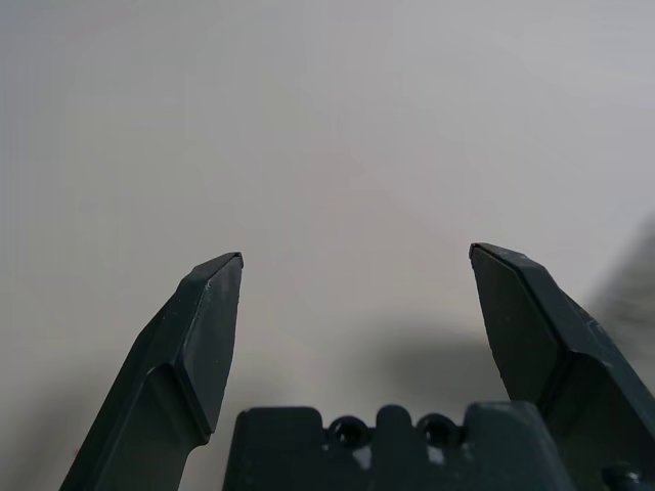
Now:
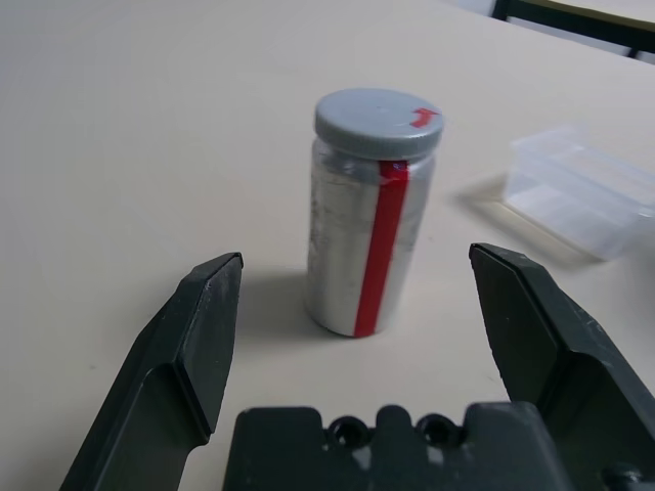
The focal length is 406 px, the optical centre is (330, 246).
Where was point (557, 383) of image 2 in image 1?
on the gripper
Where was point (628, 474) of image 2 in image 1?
on the gripper
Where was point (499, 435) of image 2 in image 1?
on the gripper
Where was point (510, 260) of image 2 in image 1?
on the gripper
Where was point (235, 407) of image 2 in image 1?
hidden
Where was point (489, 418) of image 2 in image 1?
on the gripper
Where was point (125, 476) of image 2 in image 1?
on the gripper
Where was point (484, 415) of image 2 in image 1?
on the gripper
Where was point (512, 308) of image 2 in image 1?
on the gripper
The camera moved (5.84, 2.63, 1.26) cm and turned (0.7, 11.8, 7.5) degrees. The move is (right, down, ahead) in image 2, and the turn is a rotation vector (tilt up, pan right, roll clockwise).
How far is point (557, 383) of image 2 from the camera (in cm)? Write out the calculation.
In image 1: it moves with the camera, so can't triangulate
Estimated depth: about 7.9 cm
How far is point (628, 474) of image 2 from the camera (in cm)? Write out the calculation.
In image 1: it moves with the camera, so can't triangulate
Estimated depth: about 5.9 cm
